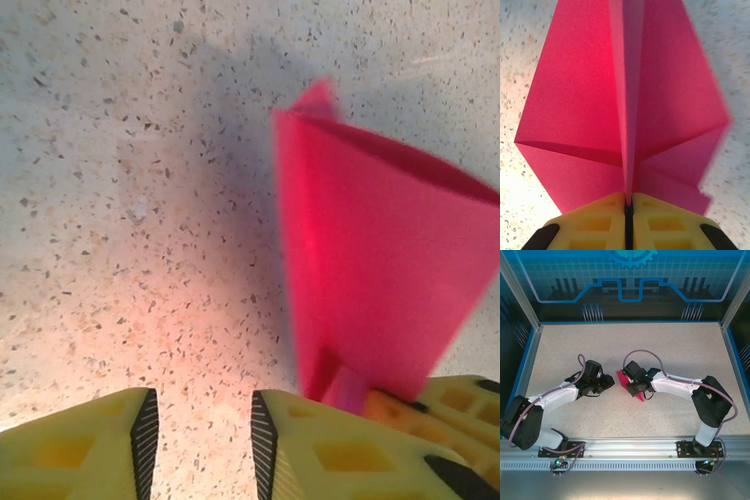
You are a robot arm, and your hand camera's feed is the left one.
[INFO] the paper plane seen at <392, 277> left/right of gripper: right
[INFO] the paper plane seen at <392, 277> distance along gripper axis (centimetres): 4
